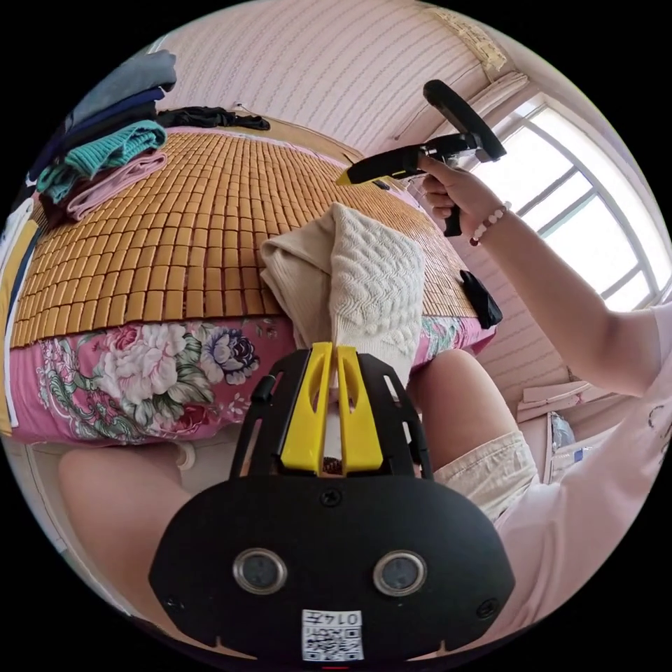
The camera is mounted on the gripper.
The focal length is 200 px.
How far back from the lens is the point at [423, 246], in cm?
I'd say 96.5cm.
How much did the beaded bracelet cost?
Can't tell from the photo.
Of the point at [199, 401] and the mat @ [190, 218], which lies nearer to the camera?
The point at [199, 401] is in front.
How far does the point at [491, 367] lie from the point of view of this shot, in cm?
Somewhere near 188.8cm.
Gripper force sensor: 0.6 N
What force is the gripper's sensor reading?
The gripper force sensor reads 0.6 N.
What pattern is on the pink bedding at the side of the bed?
It has a floral pattern with large flowers and leaves.
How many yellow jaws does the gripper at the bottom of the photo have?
It has two yellow jaws.
